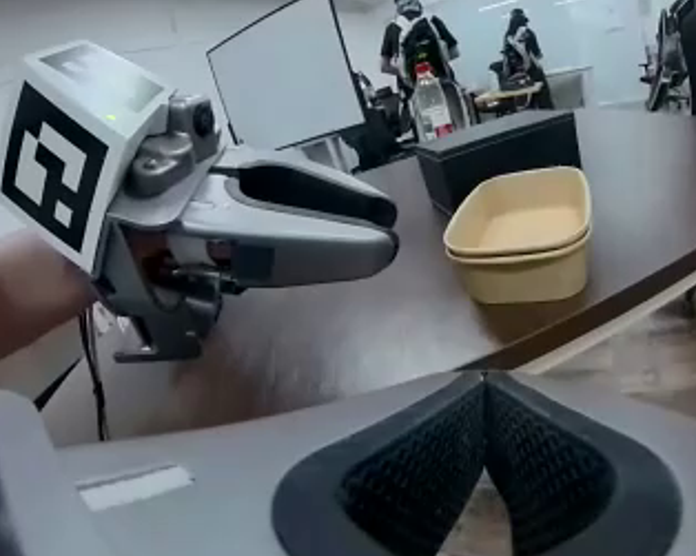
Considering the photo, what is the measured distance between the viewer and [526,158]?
36.6 centimetres

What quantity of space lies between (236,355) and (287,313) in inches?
2.68

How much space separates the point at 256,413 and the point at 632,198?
0.428 metres

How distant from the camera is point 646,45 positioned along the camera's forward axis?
8.635ft

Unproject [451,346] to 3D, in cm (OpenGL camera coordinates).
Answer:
(7.2, -5.2, -24.2)

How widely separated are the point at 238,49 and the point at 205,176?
2664 millimetres

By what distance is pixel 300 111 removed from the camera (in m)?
2.253

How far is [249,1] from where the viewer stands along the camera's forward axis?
130.54 inches

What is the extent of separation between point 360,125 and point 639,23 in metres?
4.538

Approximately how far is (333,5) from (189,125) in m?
2.181

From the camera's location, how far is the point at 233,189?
0.179 meters

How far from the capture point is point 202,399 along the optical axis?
0.316 meters

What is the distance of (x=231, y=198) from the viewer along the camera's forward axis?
0.565 feet

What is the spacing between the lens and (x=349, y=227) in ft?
0.561

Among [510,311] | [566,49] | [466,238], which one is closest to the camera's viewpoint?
[510,311]

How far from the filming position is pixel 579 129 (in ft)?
1.928

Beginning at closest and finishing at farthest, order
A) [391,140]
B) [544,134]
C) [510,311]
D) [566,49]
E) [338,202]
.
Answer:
[338,202], [510,311], [544,134], [391,140], [566,49]

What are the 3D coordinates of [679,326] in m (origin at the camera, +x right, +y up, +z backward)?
(1.105, -0.250, -0.809)

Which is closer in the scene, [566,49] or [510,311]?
[510,311]

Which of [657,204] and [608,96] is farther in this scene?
[608,96]

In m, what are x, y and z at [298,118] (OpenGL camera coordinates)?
(-0.405, 1.083, -2.295)

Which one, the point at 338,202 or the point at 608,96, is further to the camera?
the point at 608,96

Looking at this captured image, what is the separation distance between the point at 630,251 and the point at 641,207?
9.5 cm
